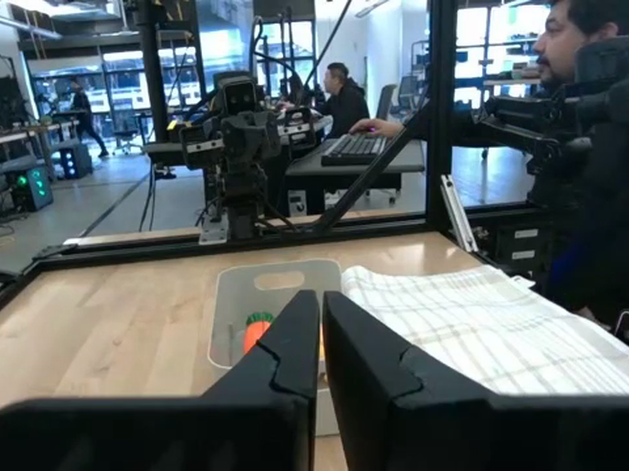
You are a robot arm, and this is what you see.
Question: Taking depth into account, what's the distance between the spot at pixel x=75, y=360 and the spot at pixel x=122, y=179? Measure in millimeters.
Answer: 4398 mm

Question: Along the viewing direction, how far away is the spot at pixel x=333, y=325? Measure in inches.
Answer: 3.6 in

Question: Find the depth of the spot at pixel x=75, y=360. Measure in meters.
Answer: 0.452 m

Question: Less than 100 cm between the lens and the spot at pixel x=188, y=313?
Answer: yep

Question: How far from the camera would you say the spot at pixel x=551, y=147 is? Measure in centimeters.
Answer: 77.8 cm

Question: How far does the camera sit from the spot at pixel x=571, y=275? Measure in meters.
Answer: 0.828 m

